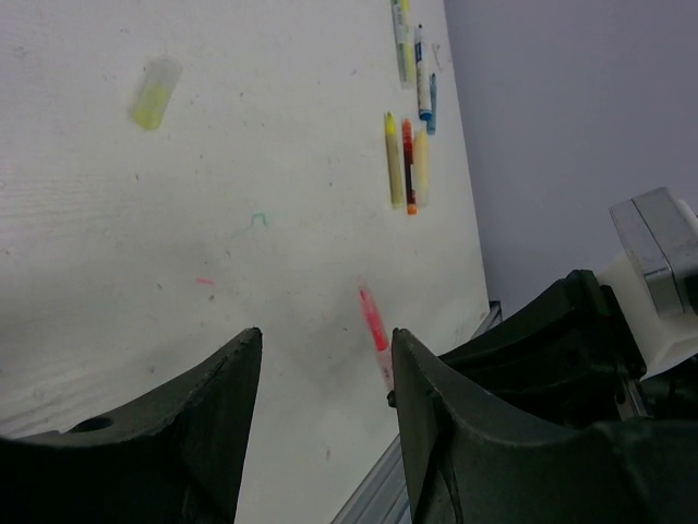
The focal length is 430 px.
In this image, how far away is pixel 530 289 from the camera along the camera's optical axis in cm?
78.8

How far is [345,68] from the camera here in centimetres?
39.8

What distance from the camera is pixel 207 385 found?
0.092 metres

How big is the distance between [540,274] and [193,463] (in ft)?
2.580

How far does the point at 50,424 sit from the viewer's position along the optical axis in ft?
0.542

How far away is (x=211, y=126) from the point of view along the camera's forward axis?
25.0 centimetres

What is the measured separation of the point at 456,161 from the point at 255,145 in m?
0.474

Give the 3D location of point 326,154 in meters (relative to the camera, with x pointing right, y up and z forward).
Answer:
(-0.024, 0.093, 0.357)

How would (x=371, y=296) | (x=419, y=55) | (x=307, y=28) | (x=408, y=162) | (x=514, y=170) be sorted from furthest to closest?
(x=514, y=170) > (x=419, y=55) > (x=408, y=162) > (x=371, y=296) > (x=307, y=28)

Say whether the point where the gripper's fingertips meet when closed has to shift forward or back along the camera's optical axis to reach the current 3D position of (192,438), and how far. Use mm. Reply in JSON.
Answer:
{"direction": "back", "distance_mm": 71}

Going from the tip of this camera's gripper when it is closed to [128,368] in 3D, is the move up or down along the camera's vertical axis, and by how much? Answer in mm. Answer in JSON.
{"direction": "down", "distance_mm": 23}

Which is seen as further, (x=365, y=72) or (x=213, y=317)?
(x=365, y=72)

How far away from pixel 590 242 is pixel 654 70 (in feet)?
0.902

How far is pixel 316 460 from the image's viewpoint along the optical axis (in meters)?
0.306

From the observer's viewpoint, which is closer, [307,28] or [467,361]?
[467,361]

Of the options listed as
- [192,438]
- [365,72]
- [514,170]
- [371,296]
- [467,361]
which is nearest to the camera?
[192,438]

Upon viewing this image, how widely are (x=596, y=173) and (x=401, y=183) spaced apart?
42.4cm

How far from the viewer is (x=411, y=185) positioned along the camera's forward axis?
496mm

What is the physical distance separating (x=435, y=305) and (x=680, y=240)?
0.389 m

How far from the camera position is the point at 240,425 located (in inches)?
4.43

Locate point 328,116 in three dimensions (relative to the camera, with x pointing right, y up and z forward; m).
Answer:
(-0.023, 0.128, 0.364)

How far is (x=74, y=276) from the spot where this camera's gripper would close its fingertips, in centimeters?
11.7

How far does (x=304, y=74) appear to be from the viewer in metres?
0.340

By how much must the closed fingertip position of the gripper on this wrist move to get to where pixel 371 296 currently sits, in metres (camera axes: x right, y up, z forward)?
(0.023, -0.005, 0.252)

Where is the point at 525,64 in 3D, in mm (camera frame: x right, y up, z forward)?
(289, 342, 719)

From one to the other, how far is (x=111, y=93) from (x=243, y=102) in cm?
9.1

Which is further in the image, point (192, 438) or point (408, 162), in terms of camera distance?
point (408, 162)
